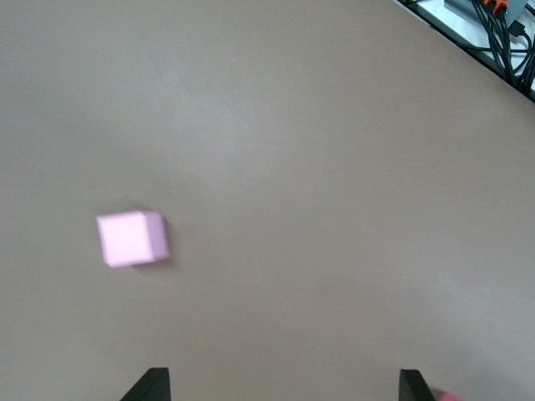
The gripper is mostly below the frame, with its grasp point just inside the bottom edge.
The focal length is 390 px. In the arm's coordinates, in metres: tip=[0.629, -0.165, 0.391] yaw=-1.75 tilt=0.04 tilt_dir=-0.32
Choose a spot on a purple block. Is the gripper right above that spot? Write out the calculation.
Purple block: at (132, 236)
Where the gripper would land: (300, 273)
Offset right in the image ≈ -0.217 m
Offset up in the image ≈ 0.059 m
Image right, in the arm's axes = (cos(yaw), sin(yaw)) = (cos(-1.75), sin(-1.75)) = (-0.178, -0.984)
Image up, in the arm's axes = (-sin(yaw), cos(yaw)) = (0.984, -0.178)
Move = offset right × image right + offset up × image up = -0.217 × (-0.178, -0.984) + 0.059 × (0.984, -0.178) = (0.097, 0.203) m
Target = tip + move = (0.629, -0.165) + (0.097, 0.203) = (0.726, 0.038) m
Distance to move = √(0.097² + 0.203²) = 0.225 m
Lined up (within 0.02 m)? 0.225 ≥ 0.02, so no
